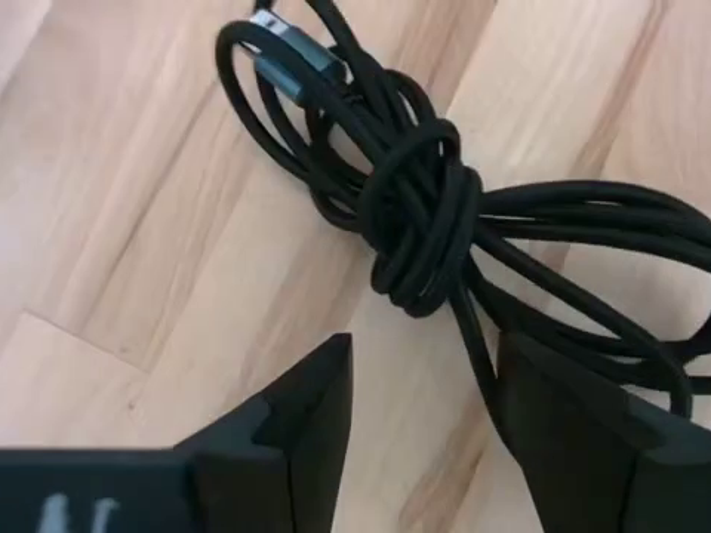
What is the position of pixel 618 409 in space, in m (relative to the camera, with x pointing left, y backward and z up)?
(-0.038, -0.067, -0.020)

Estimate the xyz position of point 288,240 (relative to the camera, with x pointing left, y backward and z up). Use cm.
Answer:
(1.9, -14.0, 0.7)

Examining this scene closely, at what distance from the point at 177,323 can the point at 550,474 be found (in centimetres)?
10.7

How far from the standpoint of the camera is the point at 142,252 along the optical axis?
146mm

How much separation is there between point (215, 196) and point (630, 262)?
11.9 cm

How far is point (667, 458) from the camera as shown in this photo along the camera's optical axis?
53 millimetres

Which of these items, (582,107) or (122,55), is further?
(122,55)

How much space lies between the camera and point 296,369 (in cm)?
8.5

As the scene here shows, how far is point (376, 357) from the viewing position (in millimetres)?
130

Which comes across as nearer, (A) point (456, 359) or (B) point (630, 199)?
(B) point (630, 199)

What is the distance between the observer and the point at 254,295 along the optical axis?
0.455 feet

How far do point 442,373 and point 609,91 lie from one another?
9.3 cm

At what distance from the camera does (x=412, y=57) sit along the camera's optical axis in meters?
0.143

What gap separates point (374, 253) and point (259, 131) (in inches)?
1.85

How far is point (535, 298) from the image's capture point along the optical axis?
0.406 ft

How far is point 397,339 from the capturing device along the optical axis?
130 millimetres

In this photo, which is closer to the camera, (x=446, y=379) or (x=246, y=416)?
(x=246, y=416)

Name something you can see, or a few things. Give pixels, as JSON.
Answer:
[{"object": "black bundled cable", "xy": [493, 245]}]
